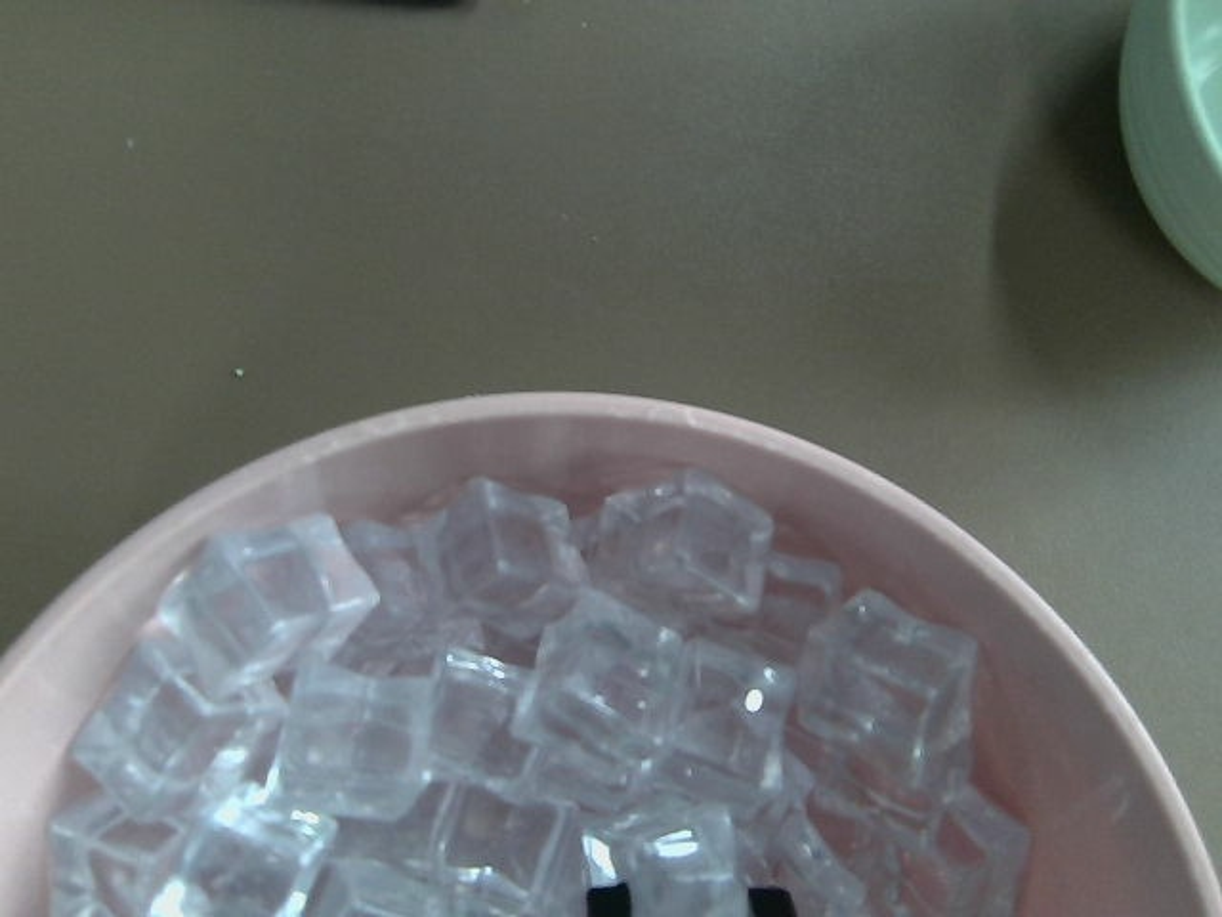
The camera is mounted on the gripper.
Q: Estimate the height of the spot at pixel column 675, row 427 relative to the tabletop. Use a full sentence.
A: Relative to the tabletop, the height of the spot at pixel column 675, row 427 is 9 cm.
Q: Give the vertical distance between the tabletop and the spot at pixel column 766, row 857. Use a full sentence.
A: The spot at pixel column 766, row 857 is 5 cm above the tabletop.
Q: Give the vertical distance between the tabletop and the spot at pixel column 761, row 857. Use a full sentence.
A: Relative to the tabletop, the height of the spot at pixel column 761, row 857 is 5 cm.
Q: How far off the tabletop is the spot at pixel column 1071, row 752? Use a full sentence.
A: The spot at pixel column 1071, row 752 is 8 cm above the tabletop.
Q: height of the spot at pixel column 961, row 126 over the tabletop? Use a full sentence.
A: Relative to the tabletop, the height of the spot at pixel column 961, row 126 is 0 cm.
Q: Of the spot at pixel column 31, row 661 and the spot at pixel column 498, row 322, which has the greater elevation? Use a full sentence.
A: Of the spot at pixel column 31, row 661 and the spot at pixel column 498, row 322, the spot at pixel column 31, row 661 is higher.
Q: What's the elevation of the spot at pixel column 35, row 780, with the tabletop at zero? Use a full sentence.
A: The spot at pixel column 35, row 780 is 8 cm above the tabletop.
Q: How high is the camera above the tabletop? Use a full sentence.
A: The lens's height over the tabletop is 23 cm.
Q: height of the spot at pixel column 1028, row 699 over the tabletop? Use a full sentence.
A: The spot at pixel column 1028, row 699 is 8 cm above the tabletop.
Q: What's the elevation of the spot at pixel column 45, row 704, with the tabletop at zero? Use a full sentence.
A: Relative to the tabletop, the height of the spot at pixel column 45, row 704 is 9 cm.
